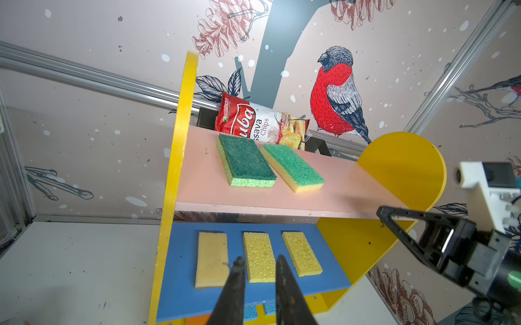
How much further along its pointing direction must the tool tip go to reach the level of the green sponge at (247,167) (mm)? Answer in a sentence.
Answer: Moving straight along its axis, the tool tip reaches the level of the green sponge at (247,167) after 178 millimetres.
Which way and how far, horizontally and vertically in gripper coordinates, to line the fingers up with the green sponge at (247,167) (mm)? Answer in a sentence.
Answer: The gripper should go 15 millimetres to the left and 46 millimetres down.
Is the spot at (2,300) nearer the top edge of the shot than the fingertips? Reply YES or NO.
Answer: NO.
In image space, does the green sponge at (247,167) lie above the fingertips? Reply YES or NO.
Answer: YES.
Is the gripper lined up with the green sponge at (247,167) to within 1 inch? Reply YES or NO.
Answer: NO.
